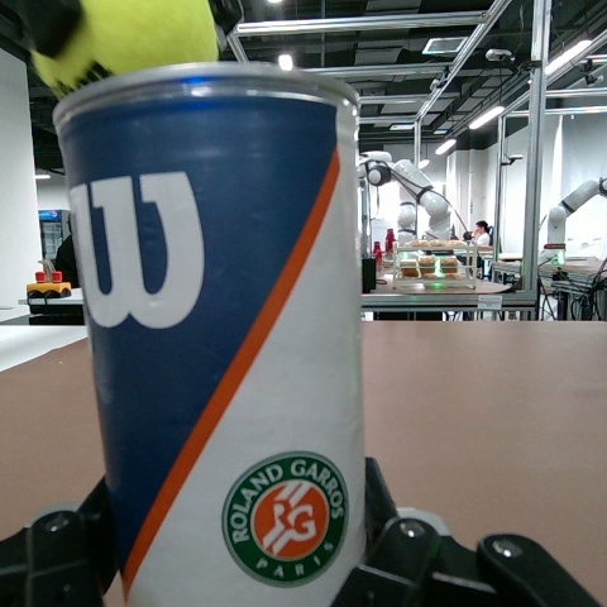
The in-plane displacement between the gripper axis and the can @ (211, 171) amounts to 0.001 m left and 0.092 m up.
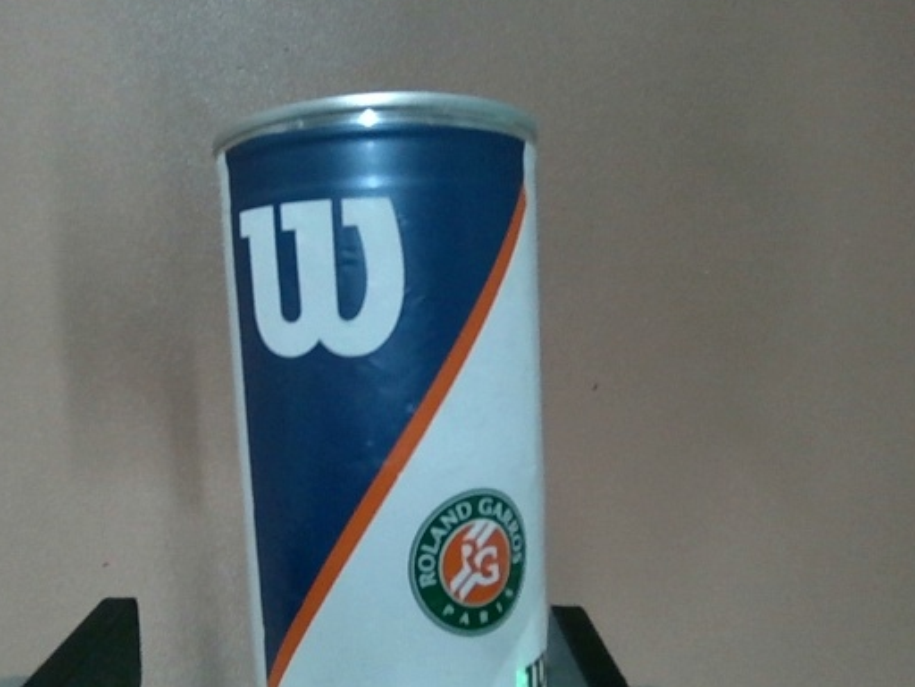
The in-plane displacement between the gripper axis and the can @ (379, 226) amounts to 0.009 m right and 0.094 m up.
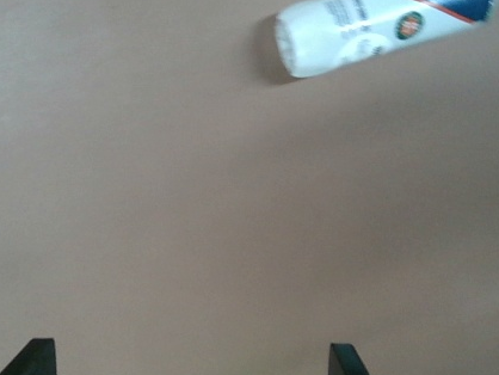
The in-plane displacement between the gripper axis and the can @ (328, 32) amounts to 0.114 m right and 0.193 m up.
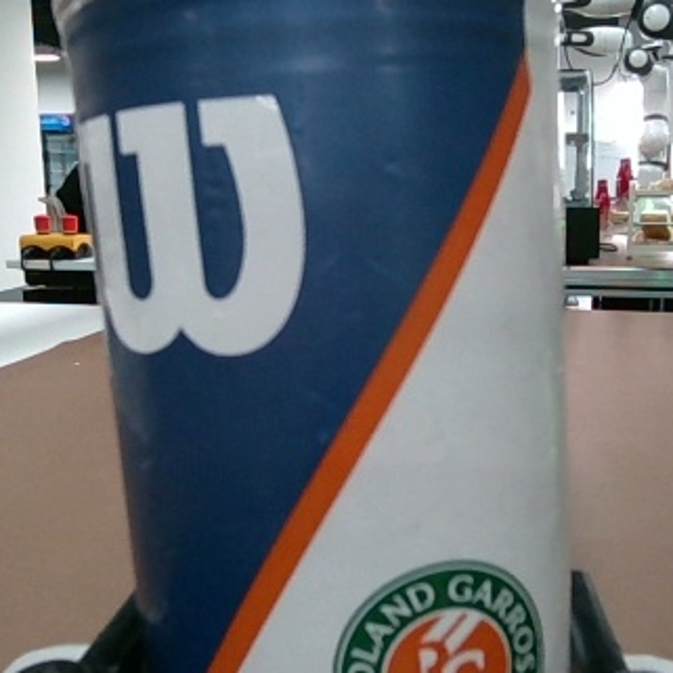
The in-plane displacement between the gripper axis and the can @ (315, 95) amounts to 0.002 m left and 0.094 m up.
